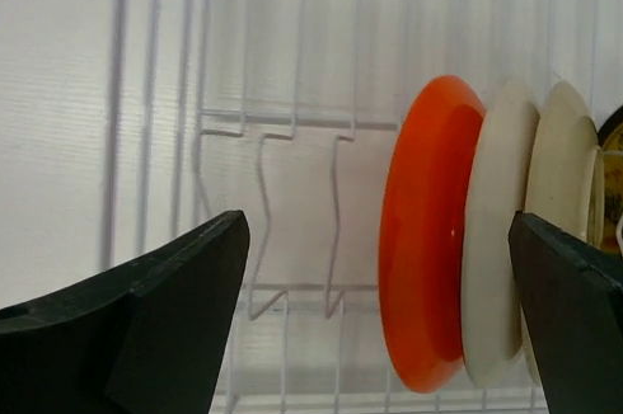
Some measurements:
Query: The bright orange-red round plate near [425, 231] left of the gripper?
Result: No.
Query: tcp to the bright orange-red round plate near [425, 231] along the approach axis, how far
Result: The bright orange-red round plate near [425, 231] is 0.017 m ahead.
